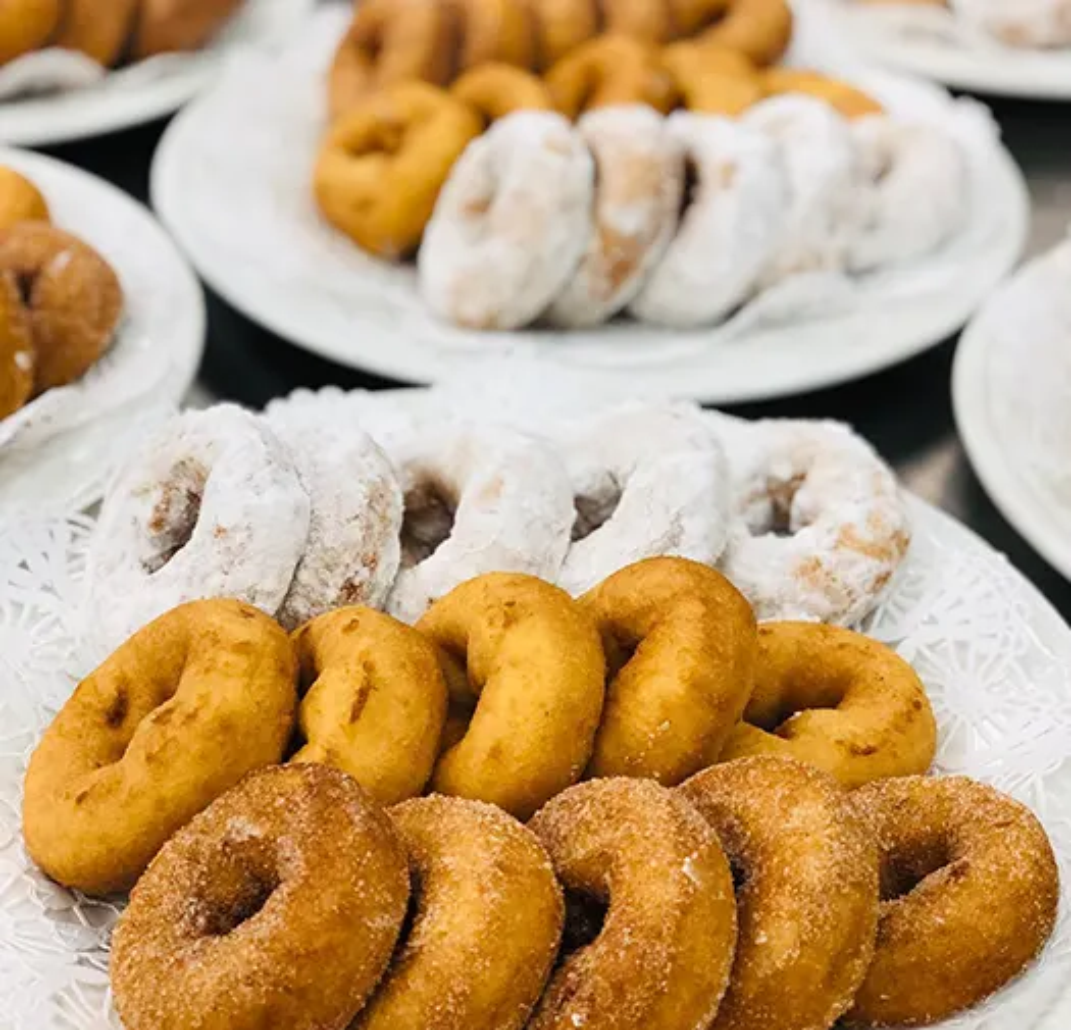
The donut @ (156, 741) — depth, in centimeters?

58.3 centimeters, roughly.

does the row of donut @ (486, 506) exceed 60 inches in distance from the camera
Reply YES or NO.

NO

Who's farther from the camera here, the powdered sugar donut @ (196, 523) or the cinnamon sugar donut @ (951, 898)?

It's the powdered sugar donut.

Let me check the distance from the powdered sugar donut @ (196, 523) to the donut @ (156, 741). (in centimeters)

Somewhere around 10.7 centimeters.

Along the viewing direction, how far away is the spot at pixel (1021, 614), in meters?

About 0.685 meters from the camera.

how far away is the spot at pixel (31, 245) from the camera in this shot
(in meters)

It's 0.813 meters away.

